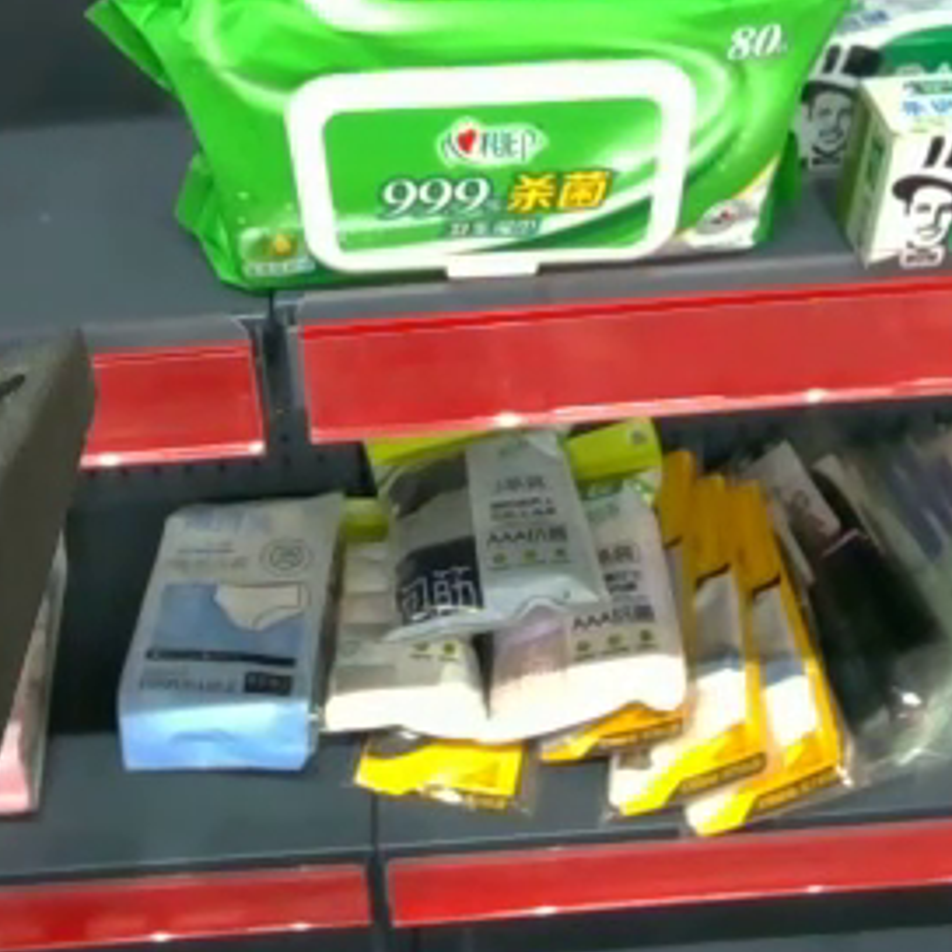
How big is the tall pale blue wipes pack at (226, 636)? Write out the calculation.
Physical size ≈ 17.3 cm
Opposite edges: (212, 767), (241, 506)
Size in the image = √((241 - 212)² + (767 - 506)²) = 263 px
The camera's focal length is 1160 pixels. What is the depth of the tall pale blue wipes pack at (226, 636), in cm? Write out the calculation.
Distance from the camera = focal length · physical size / size in the image = 1160 · 17.3 / 263 = 76.3 cm
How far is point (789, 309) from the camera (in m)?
0.376
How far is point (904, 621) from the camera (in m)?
0.698
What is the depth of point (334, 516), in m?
0.794
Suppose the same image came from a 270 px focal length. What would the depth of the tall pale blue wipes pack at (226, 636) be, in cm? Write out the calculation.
Distance from the camera = focal length · physical size / size in the image = 270 · 17.3 / 263 = 17.8 cm
